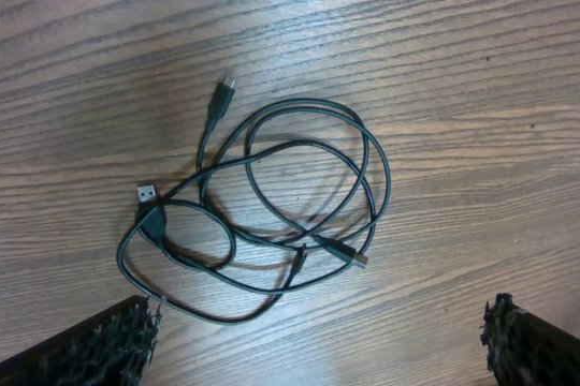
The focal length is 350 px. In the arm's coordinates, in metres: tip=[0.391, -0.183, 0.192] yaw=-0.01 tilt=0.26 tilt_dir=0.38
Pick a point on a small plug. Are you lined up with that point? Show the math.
Small plug: pixel (336, 247)
Where the gripper would land: (265, 154)
Error right in the image ≈ 0.055 m
Error up in the image ≈ -0.079 m
Image right, in the arm's axes = (cos(yaw), sin(yaw)) = (cos(-0.01), sin(-0.01)) = (1.000, -0.010)
Image up, in the arm's axes = (-sin(yaw), cos(yaw)) = (0.010, 1.000)
Move = error right * image right + error up * image up = 0.055 * (1.000, -0.010) + (-0.079) * (0.010, 1.000) = (0.054, -0.080) m
Target = tip + move = (0.391, -0.183) + (0.054, -0.080) = (0.445, -0.263) m
Distance to move = sqrt(0.054^2 + (-0.080)^2) = 0.097 m
Lined up (within 0.02 m)? 0.097 >= 0.02, so no
